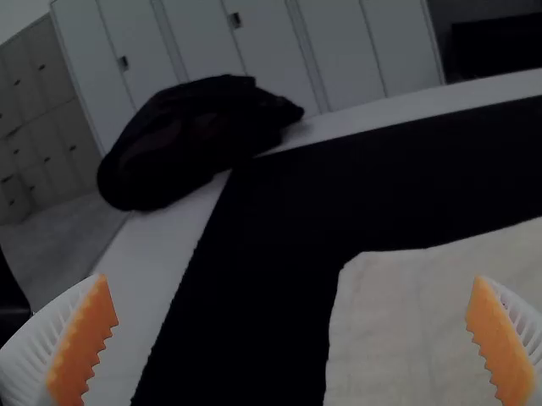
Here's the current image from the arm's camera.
### What's the camera depth reading for the spot at pixel [518, 14]?
The depth is 138 in.

### Between the spot at pixel [191, 203] and the spot at pixel [70, 97], which is further from where the shot was taken?
It would be the spot at pixel [70, 97].

### Let me know the depth of the spot at pixel [89, 245].
I'd say 116 in.

### the depth at the spot at pixel [503, 106]?
Depth: 31 in.

### Is the spot at pixel [381, 309] less than 10 in from the camera?
No.

### Depth of the spot at pixel [388, 336] from the viewer?
Around 15 in.

